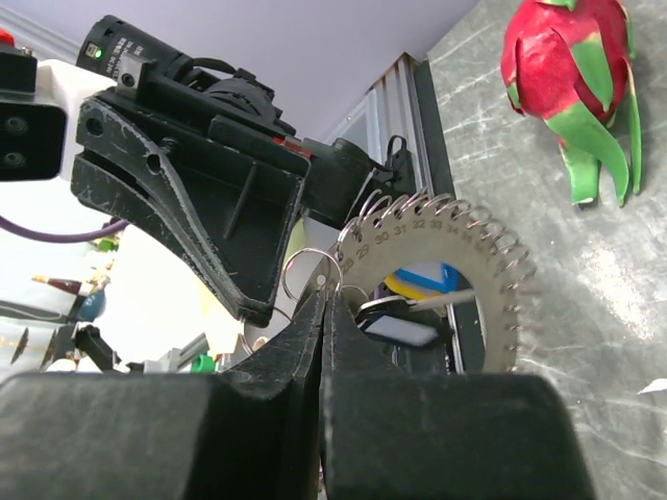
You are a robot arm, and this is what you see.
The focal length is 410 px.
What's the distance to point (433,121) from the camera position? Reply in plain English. 21.0 inches or so.
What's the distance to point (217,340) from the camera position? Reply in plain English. 29.3 inches or so.
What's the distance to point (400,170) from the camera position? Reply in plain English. 20.8 inches or so.
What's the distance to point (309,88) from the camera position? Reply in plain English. 27.5 inches or so.
